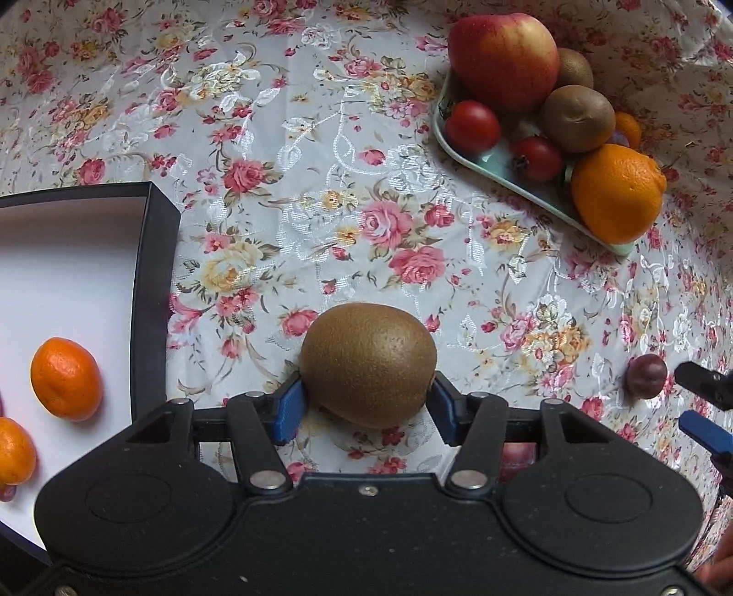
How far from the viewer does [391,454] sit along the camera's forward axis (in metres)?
0.16

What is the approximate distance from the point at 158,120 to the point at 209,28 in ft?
0.32

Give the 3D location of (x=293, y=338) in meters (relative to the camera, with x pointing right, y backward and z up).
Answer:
(-0.037, -0.163, -0.019)

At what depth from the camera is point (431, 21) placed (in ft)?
0.69

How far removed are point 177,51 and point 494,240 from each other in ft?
0.88

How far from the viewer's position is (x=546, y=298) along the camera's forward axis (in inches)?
7.62

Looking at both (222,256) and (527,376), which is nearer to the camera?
(222,256)

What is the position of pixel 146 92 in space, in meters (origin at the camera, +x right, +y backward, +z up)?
(-0.156, -0.168, 0.144)

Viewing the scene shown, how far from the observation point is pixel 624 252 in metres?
0.20

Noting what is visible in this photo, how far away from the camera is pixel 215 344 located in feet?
0.51

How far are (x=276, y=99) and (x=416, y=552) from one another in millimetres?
225

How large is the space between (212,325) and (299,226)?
6.7 cm

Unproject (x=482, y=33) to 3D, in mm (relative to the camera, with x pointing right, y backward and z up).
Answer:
(65, -147, 155)

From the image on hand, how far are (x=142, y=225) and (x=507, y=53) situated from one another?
20.5 centimetres

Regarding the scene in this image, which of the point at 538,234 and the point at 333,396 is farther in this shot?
the point at 538,234

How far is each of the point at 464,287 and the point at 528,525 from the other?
0.15 metres

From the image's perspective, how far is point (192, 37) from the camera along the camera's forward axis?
17.8 cm

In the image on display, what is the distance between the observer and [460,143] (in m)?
0.18

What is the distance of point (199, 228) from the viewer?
16.2cm

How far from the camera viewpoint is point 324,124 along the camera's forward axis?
18.4cm

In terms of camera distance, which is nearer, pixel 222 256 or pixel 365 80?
pixel 222 256

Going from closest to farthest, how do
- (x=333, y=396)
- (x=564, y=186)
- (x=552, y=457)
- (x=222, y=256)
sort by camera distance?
(x=552, y=457), (x=333, y=396), (x=222, y=256), (x=564, y=186)

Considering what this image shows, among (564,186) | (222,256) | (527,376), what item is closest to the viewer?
(222,256)
